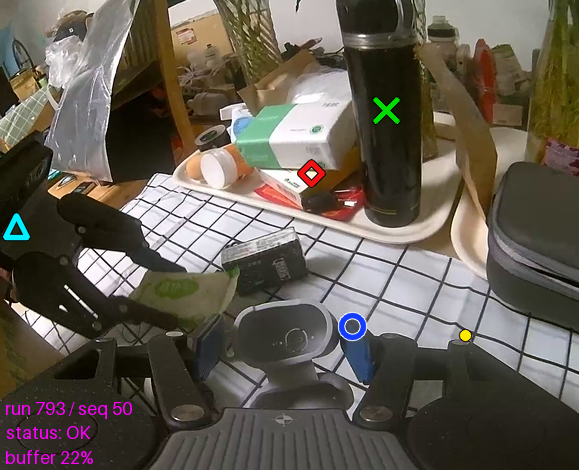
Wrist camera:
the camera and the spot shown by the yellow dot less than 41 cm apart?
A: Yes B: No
A
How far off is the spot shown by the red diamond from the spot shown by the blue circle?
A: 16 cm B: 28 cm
B
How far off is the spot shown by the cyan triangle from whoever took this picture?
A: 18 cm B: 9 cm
A
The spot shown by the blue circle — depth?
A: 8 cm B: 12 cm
B
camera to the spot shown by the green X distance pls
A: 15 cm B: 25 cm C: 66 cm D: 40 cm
B
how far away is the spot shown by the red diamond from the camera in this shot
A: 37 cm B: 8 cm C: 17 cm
A
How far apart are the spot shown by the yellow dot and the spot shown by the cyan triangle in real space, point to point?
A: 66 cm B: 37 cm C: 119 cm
B
